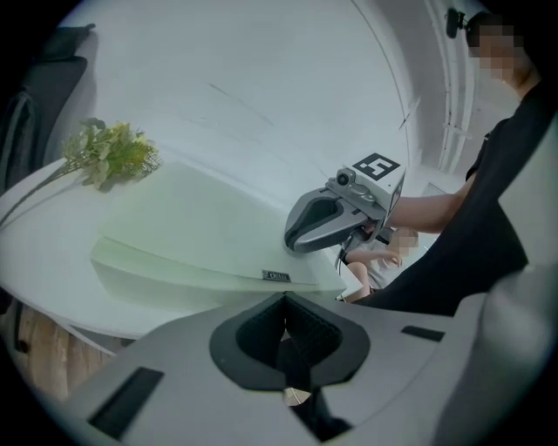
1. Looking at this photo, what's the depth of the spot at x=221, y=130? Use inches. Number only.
18
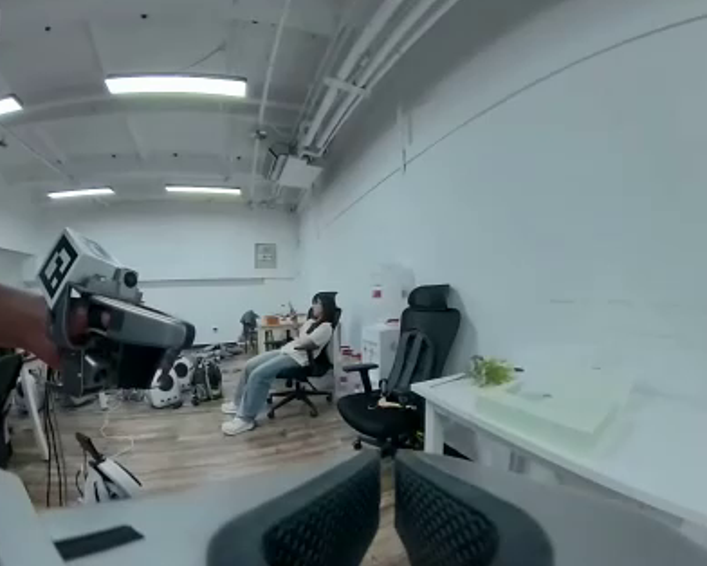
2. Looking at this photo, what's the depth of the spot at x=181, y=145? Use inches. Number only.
150
